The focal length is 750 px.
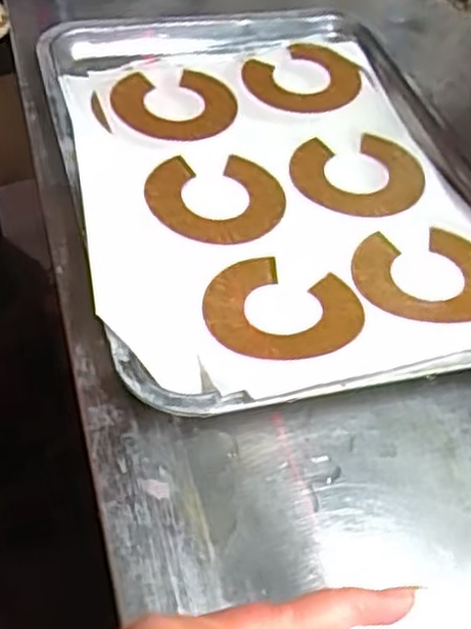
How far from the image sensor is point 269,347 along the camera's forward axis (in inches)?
15.04

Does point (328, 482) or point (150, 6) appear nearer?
point (328, 482)

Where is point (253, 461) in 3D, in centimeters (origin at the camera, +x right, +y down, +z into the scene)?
(0.9, 6.9, 34.6)

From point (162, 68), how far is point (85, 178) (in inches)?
6.14

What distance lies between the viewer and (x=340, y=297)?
41.5cm

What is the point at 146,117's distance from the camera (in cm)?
51.7

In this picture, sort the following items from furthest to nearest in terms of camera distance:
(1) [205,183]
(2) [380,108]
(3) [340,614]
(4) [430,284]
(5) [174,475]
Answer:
(2) [380,108]
(1) [205,183]
(4) [430,284]
(5) [174,475]
(3) [340,614]

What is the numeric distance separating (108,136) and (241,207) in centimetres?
9.6

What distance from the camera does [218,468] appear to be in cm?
34.3

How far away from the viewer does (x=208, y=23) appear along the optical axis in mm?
579

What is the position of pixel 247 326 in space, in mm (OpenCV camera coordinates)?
(6, 7, 391)

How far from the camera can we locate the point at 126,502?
31.9 cm

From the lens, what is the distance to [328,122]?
532 mm

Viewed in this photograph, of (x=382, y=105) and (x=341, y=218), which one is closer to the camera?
(x=341, y=218)

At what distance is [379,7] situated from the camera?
69.7 cm

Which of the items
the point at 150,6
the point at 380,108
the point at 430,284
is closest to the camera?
the point at 430,284

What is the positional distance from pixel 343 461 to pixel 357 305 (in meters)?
0.094

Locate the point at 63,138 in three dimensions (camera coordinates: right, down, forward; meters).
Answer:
(-0.104, -0.106, 0.464)

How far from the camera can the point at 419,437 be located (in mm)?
370

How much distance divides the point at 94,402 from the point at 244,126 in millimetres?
245

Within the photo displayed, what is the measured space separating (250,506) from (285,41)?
0.394 meters

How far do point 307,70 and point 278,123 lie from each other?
63 millimetres
